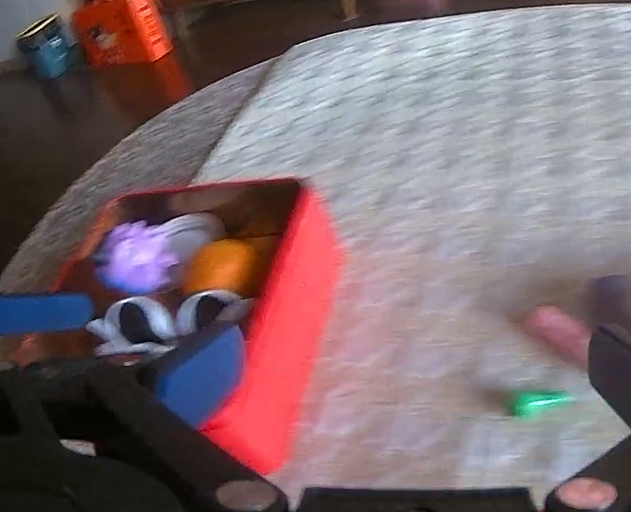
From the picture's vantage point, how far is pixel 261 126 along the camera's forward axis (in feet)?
1.887

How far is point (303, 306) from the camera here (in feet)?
1.122

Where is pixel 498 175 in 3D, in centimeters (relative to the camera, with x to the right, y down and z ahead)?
(13.5, -5.9, 41.0)

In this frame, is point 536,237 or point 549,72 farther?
point 549,72

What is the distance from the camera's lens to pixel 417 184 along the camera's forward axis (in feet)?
1.419

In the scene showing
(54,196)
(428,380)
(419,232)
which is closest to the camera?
(428,380)

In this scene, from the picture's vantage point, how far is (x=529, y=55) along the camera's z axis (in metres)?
0.515

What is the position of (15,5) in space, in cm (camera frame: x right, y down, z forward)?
(-177.5, -133.5, 274.2)

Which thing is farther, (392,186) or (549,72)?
(549,72)

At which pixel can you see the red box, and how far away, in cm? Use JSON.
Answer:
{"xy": [292, 349], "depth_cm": 32.3}

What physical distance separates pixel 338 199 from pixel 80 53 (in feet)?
8.833

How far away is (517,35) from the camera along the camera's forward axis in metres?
0.546

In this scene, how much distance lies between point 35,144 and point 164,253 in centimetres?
213.8

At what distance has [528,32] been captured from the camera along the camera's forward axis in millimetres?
547

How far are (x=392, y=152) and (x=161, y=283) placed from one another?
0.719 feet

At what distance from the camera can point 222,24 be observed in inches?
91.83

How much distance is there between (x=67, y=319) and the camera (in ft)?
0.852

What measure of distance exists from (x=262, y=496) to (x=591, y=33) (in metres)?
0.589
